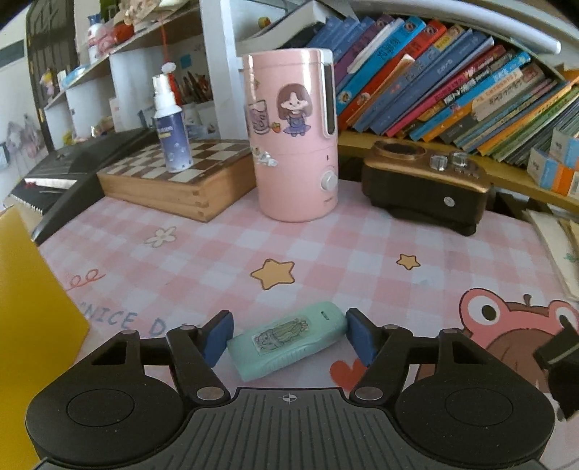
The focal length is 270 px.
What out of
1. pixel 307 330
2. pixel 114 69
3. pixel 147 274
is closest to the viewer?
pixel 307 330

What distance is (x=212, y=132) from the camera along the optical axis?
1.777ft

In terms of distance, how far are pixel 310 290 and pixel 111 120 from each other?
0.908 m

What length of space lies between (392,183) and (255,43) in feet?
0.930

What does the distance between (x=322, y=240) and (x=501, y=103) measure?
1.059 ft

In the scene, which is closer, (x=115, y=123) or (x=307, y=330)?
(x=307, y=330)

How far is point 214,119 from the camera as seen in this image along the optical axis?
531 millimetres

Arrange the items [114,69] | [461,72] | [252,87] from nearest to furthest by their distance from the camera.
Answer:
1. [252,87]
2. [461,72]
3. [114,69]

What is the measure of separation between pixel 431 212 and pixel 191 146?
1.108 ft

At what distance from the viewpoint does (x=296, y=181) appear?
23.5 centimetres

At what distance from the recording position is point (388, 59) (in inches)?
11.14

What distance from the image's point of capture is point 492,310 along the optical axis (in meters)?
0.156

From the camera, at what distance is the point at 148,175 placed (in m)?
0.293

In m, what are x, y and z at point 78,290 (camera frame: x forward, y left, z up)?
(0.207, 0.214, -0.041)

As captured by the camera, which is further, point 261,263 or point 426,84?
point 426,84

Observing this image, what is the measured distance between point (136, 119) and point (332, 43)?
0.551 metres

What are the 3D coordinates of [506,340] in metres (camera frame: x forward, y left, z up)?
(0.134, -0.149, -0.063)

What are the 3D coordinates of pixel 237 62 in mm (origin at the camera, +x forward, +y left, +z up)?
(312, 76, 266)

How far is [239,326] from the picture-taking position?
0.563 ft

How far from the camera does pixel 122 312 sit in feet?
0.606

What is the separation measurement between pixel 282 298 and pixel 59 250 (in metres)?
0.325

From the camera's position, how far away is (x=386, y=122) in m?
0.344

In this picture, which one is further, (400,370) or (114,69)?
(114,69)
